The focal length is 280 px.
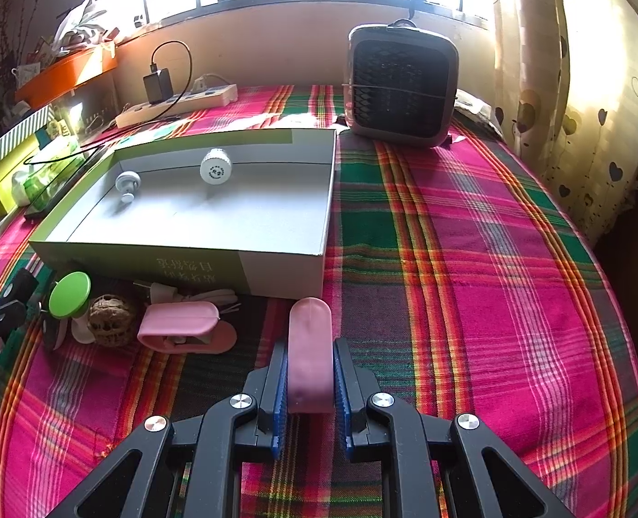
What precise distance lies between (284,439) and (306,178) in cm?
18.7

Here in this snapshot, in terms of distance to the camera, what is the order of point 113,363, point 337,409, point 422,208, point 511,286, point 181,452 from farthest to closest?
point 422,208, point 511,286, point 113,363, point 337,409, point 181,452

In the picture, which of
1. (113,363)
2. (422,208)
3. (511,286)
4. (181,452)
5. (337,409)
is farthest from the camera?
(422,208)

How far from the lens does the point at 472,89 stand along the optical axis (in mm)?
455

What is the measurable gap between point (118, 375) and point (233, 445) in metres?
0.101

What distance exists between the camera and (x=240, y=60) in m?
0.460

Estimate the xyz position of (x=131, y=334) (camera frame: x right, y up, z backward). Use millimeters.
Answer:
(-99, -39, -121)

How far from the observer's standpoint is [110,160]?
0.744ft

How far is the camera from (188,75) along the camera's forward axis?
1.551 feet

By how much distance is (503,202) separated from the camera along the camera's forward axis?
0.716ft

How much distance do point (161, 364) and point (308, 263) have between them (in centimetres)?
9.1

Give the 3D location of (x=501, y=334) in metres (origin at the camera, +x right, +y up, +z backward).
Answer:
(0.103, -0.040, -0.130)

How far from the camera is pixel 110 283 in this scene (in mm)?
153

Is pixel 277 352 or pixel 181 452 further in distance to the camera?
pixel 277 352

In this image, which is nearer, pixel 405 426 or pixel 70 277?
pixel 405 426

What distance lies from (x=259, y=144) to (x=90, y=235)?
6.78 inches

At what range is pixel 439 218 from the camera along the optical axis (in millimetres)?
195

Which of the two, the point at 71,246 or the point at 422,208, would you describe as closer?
the point at 71,246

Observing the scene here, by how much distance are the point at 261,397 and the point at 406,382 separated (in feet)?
0.232

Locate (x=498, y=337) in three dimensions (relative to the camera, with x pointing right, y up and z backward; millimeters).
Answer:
(100, -42, -129)

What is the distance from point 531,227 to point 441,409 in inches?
7.32

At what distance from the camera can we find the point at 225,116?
0.360 m

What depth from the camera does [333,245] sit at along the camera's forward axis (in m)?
0.175
